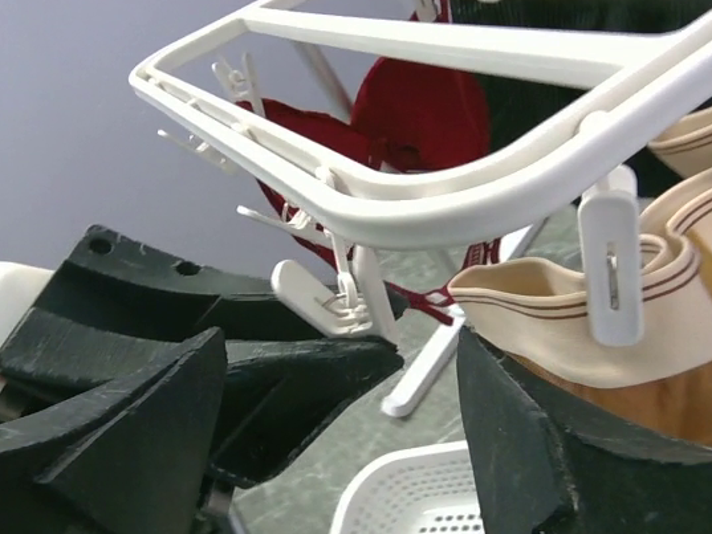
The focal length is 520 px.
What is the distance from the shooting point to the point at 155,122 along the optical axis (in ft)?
2.344

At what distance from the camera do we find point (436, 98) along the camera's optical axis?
42.9 cm

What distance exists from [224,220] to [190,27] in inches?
10.72

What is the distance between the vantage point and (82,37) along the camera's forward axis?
2.111ft

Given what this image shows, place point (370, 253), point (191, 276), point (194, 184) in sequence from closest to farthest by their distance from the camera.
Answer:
1. point (370, 253)
2. point (191, 276)
3. point (194, 184)

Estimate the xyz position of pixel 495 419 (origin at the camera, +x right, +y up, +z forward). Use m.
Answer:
(0.028, -0.030, 0.103)

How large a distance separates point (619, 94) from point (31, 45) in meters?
0.701

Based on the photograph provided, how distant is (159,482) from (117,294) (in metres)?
0.111

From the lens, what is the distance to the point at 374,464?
21.06 inches

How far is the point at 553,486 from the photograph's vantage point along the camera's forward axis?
72 millimetres

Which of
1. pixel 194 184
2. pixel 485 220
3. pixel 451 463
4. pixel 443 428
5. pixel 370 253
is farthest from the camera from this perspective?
pixel 194 184

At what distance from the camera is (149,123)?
711 millimetres

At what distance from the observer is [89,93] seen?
2.181 feet

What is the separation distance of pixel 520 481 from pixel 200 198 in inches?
29.47

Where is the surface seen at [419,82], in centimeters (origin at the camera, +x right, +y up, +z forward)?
(5.2, 15.1, 42.8)

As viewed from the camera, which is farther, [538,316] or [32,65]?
[32,65]

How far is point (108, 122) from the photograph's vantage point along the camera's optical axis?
0.685 meters

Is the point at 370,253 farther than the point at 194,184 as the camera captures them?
No

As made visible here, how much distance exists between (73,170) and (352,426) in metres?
0.499

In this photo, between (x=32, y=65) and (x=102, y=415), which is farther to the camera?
(x=32, y=65)

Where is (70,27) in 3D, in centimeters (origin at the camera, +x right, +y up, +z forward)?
(-34.7, 29.2, 63.5)

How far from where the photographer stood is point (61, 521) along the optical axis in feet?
0.222

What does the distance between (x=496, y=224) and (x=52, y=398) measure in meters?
0.143
